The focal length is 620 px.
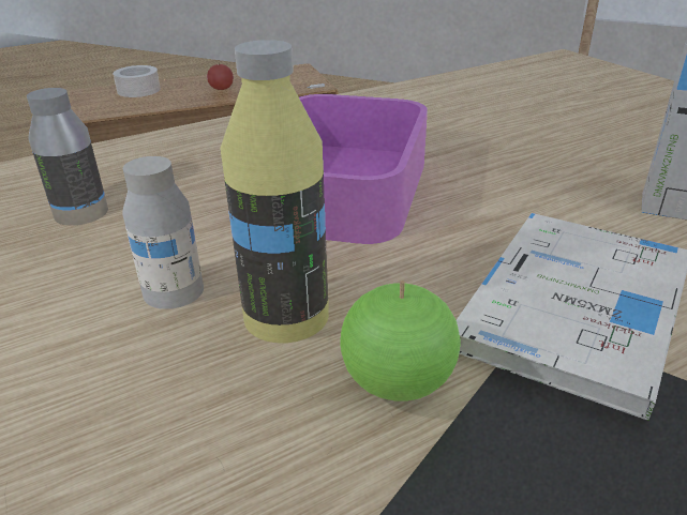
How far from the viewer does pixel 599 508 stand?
0.29m

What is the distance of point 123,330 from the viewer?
0.41 metres

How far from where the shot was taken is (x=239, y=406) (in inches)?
13.97

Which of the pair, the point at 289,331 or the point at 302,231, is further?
the point at 289,331

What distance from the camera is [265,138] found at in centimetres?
33.2

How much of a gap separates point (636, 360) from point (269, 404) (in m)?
0.21

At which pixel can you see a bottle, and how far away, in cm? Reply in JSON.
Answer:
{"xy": [161, 235], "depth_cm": 40.3}

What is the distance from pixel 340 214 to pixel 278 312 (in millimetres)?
132

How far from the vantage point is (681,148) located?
50.1 centimetres

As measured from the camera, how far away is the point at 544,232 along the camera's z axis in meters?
0.48

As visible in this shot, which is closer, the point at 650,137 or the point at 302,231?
the point at 302,231

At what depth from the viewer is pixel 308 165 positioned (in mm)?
344

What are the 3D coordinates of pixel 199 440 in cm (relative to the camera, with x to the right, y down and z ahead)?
(-7.8, 10.0, 33.4)

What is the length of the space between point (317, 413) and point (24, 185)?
0.42 metres

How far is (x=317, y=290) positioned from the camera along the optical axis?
393 millimetres

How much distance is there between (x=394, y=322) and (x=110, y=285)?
24.2cm

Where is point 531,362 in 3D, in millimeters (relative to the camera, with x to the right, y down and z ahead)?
(111, 62, 364)

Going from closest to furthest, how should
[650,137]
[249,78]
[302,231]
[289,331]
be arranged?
[249,78] < [302,231] < [289,331] < [650,137]
